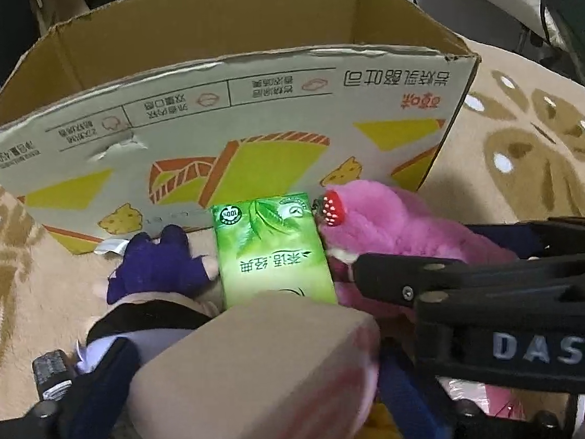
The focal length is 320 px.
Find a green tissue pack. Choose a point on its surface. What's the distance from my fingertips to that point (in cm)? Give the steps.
Where the fingertips would meet: pixel (254, 337), depth: about 13.1 cm
Green tissue pack: pixel (273, 253), depth: about 15.3 cm
Ahead = object depth - fingertip depth = 15.3 - 13.1 = 2.2 cm
Right of the fingertips: about 0.9 cm
Down from the fingertips: about -3.5 cm
Distance = sqrt(ahead^2 + right^2 + down^2) = sqrt(2.2^2 + 0.9^2 + (-3.5)^2) = 4.2 cm
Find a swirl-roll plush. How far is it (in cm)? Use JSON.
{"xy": [260, 409], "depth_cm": 7.1}
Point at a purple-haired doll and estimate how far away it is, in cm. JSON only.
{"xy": [156, 272], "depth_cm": 15.3}
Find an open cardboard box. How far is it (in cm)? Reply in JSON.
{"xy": [240, 120], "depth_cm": 12.6}
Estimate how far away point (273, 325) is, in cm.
9.9
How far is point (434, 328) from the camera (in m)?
0.066
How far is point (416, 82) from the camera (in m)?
0.116
